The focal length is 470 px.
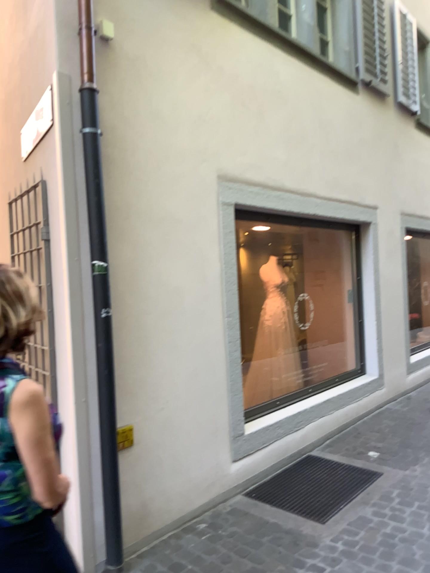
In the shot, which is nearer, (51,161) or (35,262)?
(51,161)

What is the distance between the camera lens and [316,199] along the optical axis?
14.0 feet

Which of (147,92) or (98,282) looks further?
(147,92)

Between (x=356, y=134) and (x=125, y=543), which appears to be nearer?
(x=125, y=543)

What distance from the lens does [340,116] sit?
4680mm

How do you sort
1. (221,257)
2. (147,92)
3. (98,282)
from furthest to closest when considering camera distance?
(221,257)
(147,92)
(98,282)

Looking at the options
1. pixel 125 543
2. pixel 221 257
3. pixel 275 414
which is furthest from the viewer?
pixel 275 414

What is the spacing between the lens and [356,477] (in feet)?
11.4

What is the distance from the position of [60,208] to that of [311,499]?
2.44 meters

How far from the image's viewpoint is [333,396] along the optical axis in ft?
14.8

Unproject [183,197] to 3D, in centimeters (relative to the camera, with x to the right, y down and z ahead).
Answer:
(-21, -57, 306)

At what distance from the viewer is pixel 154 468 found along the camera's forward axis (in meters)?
2.79

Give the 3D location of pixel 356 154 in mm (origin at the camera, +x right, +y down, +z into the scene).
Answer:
(1436, -1336, 4840)

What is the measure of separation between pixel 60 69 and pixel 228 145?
132 cm

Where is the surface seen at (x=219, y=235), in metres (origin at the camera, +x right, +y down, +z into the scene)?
(0.03, -0.35, 3.32)

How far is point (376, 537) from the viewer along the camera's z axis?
8.81 feet

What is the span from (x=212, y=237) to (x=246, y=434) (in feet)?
4.84

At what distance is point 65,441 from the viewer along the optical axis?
2.63m

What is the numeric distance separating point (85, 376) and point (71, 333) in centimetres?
23

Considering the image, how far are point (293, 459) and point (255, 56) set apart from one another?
3.22 metres

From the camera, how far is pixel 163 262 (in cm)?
289

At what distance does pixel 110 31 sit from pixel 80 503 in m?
2.55

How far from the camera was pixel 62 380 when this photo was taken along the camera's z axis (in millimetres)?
2604
